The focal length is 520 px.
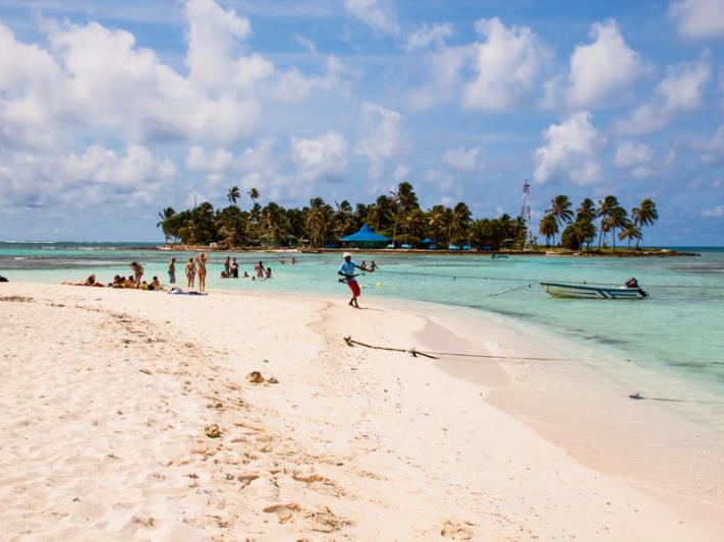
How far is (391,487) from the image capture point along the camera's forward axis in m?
4.67

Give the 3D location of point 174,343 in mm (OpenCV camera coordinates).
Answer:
(-3664, 1419, 10220)

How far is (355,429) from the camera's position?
20.4 ft

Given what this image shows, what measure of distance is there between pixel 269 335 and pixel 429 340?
4.38 metres

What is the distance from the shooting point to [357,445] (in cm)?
565

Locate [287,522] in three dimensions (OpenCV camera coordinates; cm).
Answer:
(-53, 181, 375)

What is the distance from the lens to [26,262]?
62188 mm

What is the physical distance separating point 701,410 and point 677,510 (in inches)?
169

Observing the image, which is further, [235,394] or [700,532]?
[235,394]

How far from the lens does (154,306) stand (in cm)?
1693

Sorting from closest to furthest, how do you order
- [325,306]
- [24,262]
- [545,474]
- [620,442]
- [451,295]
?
[545,474], [620,442], [325,306], [451,295], [24,262]

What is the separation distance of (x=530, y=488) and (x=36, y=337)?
841cm

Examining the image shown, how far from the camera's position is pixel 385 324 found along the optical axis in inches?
644

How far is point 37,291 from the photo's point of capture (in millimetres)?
21065

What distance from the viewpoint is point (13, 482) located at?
3.78 metres

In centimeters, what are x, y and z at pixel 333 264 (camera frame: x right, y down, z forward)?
(-356, -74, 6523)

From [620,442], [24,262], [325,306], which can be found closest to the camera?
[620,442]

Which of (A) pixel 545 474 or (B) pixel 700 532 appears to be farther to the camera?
(A) pixel 545 474

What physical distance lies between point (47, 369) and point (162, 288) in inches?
788

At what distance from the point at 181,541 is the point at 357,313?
15555 mm

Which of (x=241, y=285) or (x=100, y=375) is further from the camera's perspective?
(x=241, y=285)

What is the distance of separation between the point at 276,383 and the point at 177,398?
1.83 meters

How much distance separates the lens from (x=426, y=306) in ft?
76.2
